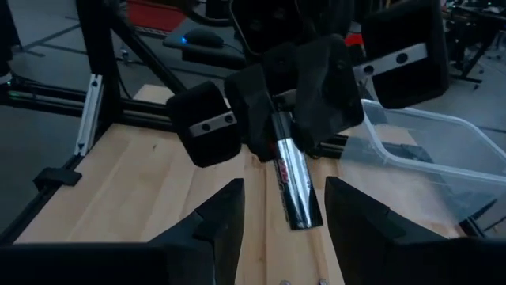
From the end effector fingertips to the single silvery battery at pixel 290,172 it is 1.1 centimeters.
